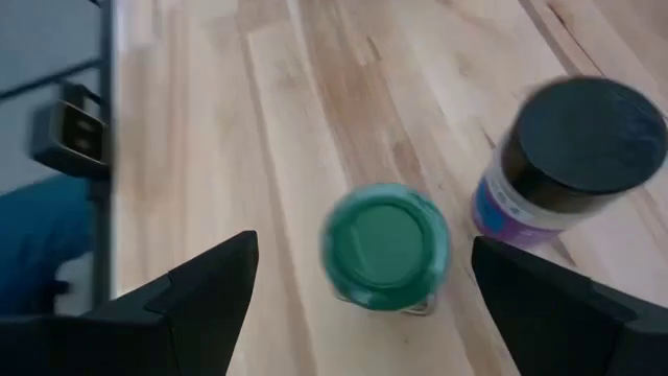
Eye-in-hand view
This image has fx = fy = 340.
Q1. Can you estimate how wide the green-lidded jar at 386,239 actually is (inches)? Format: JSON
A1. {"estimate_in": 1.7}

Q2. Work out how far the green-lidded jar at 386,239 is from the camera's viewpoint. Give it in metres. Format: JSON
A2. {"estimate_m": 0.117}

